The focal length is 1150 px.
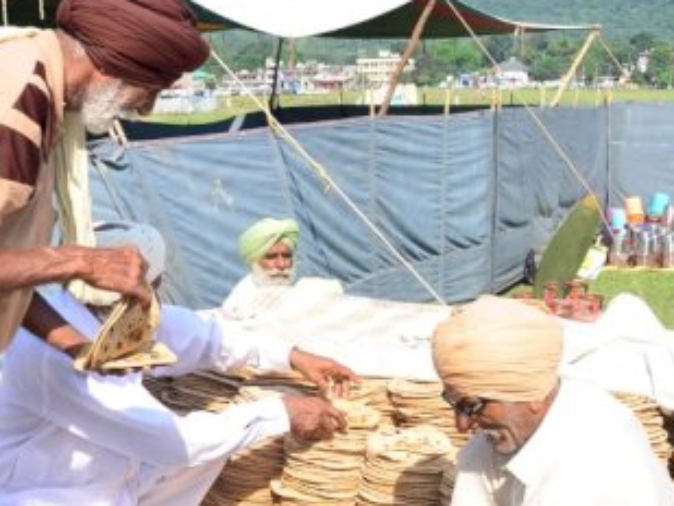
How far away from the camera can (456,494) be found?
8.55 ft

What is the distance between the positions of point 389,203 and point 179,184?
317 cm

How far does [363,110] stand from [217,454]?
43.8 feet

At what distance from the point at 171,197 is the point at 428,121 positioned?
13.3 feet

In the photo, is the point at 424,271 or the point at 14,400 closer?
the point at 14,400

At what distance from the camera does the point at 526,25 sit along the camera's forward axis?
44.3ft

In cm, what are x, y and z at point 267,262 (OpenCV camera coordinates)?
(-30, 4, 498)

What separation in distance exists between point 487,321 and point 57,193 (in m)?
0.94

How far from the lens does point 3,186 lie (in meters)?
2.07

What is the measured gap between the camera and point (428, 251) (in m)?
11.0

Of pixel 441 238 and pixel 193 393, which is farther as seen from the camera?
pixel 441 238

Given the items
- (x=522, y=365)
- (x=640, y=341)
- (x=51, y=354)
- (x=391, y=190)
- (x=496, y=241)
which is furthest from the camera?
(x=496, y=241)

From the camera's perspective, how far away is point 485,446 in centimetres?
254

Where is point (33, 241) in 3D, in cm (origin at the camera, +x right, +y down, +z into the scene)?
(-62, -2, 237)

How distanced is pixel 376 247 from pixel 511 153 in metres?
3.19

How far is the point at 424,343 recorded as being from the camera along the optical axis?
12.1ft

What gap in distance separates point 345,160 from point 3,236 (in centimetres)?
747

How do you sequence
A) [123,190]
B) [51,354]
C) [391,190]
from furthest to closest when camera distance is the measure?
1. [391,190]
2. [123,190]
3. [51,354]

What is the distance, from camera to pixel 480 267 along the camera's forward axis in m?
12.1

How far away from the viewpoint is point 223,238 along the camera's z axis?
788 cm

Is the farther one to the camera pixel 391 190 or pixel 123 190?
pixel 391 190

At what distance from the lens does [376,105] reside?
11353mm

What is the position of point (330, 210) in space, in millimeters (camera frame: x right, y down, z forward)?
(-55, -339, 9354)
